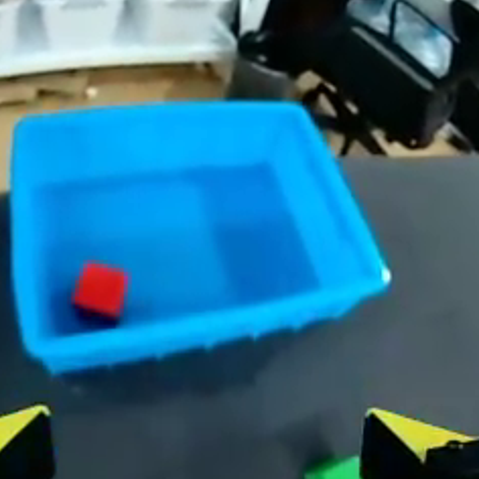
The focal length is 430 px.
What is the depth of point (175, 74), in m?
1.521
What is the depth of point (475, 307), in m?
0.367
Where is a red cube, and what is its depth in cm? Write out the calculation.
Pixel: (102, 289)
Edge pixels: (93, 317), (107, 264)
Size in the image = sqrt((107 - 93)^2 + (317 - 264)^2) = 55 px
Physical size ≈ 3.5 cm
Distance = focal length * physical size / size in the image = 430 * 3.5 / 55 = 27.4 cm
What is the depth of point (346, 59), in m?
1.016
